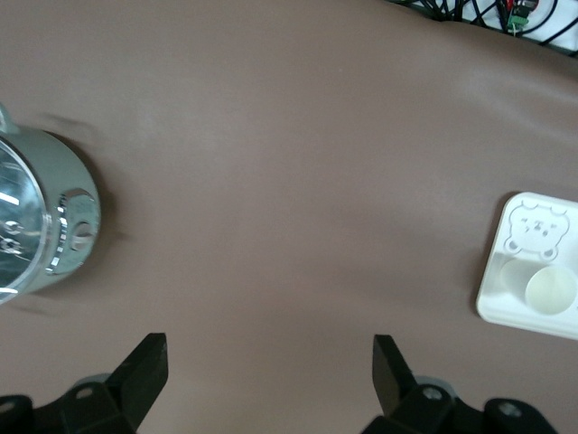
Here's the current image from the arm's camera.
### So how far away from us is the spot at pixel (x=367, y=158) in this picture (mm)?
555 mm

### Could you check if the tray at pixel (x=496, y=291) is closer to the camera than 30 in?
Yes

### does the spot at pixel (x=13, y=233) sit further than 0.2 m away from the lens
Yes

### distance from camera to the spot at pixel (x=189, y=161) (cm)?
55.2 cm

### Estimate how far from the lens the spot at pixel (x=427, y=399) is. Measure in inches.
4.0 in

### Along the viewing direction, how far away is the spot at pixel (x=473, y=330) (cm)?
59.6 cm

